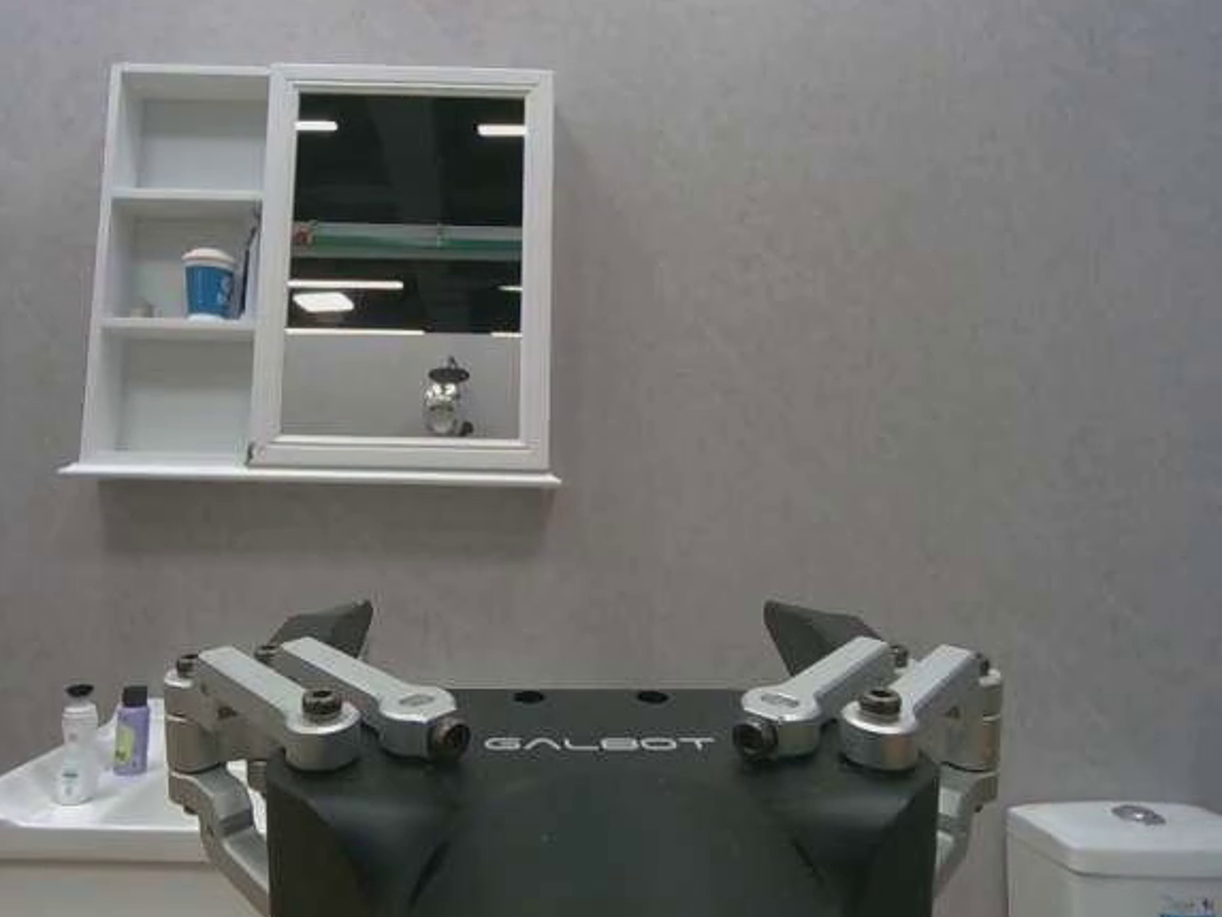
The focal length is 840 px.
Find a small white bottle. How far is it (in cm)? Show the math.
Pixel: (77, 777)
Endpoints: (74, 803), (88, 685)
Size in pixels = sqrt((88 - 74)^2 + (803 - 685)^2) = 119 px
Actual size ≈ 14.6 cm
Distance = focal length * actual size / size in pixels = 840 * 14.6 / 119 = 103.1 cm
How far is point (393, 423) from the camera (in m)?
1.301
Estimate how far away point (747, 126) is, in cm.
140.8
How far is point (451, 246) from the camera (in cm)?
132.3
